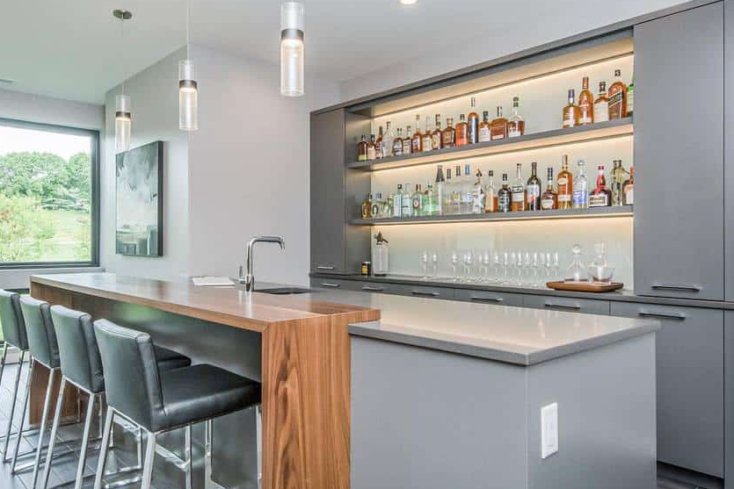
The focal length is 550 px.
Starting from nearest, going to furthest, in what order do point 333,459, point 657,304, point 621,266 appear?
point 333,459 → point 657,304 → point 621,266

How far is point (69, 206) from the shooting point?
573cm

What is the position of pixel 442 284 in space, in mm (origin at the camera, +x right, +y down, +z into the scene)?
(513, 274, 3803)

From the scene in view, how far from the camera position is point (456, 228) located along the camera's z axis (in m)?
4.25

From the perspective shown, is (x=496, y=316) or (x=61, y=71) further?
(x=61, y=71)

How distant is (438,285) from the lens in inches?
151

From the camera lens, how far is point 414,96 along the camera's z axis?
4.13 metres

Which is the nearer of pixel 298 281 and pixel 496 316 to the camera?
pixel 496 316

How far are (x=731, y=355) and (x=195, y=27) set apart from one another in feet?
12.0

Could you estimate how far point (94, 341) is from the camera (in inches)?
85.8

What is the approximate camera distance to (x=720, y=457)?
2.69 m

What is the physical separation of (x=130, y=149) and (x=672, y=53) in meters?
4.17

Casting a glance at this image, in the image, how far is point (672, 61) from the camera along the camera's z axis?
2.76 metres

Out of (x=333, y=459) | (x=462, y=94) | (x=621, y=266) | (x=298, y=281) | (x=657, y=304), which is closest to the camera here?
(x=333, y=459)

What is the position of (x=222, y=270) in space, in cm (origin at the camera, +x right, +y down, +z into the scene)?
(-113, 21, 425)

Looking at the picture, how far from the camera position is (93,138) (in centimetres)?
590

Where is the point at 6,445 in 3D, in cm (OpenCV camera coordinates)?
(-200, 111, 296)

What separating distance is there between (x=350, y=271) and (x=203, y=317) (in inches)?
107

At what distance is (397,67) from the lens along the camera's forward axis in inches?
180

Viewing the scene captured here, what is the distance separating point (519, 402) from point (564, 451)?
0.24m

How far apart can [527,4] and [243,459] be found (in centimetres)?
308

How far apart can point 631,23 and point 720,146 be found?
0.80m

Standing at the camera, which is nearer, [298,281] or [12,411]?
[12,411]
